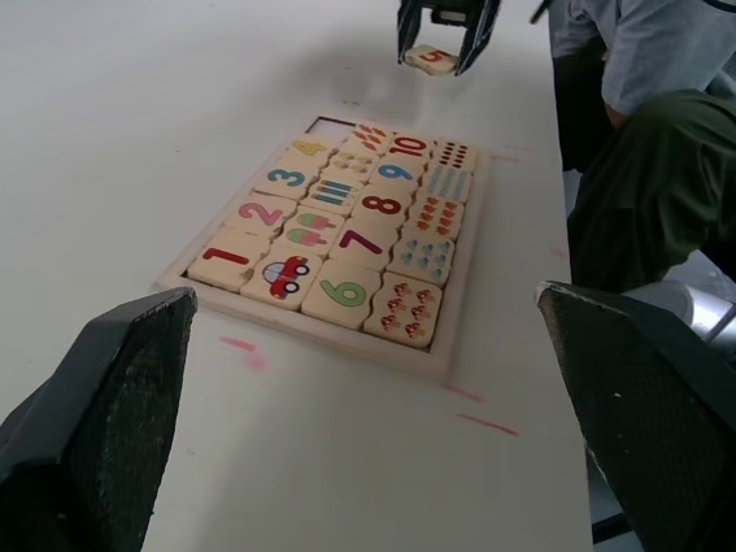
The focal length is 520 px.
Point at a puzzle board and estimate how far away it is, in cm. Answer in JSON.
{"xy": [342, 248], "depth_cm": 25.2}
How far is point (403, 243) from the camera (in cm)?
25.8
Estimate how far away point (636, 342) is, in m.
0.072
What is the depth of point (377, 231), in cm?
26.4
